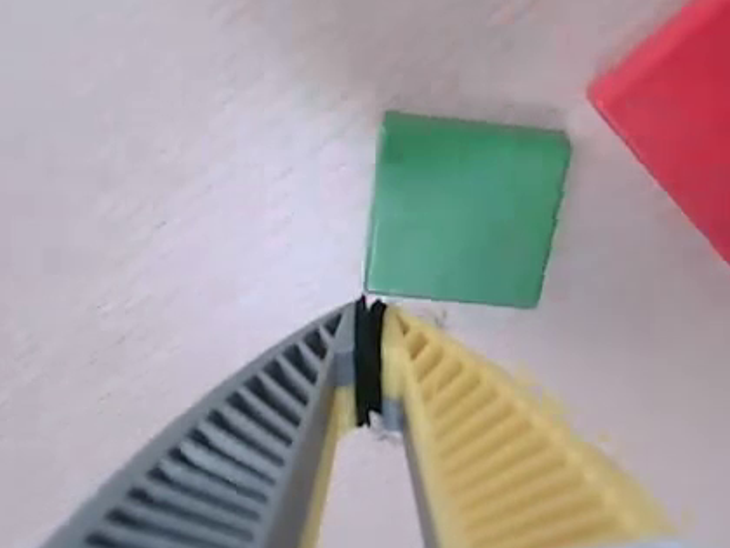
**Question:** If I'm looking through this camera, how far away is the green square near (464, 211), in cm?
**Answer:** roughly 14.7 cm

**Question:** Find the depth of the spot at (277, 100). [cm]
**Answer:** roughly 14.0 cm

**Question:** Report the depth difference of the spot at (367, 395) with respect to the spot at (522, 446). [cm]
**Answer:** roughly 2.6 cm

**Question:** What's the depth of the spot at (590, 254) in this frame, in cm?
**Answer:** roughly 15.3 cm

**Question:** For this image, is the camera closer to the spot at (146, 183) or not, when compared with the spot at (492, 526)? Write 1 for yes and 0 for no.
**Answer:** 0

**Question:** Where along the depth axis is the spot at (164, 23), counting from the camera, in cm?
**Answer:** roughly 13.4 cm

